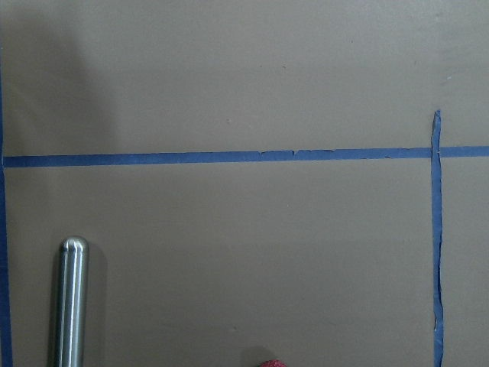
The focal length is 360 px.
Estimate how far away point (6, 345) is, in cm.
31.7
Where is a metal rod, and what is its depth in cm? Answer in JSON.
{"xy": [73, 250], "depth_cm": 30.2}
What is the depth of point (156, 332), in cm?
32.4
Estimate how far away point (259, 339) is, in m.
0.329
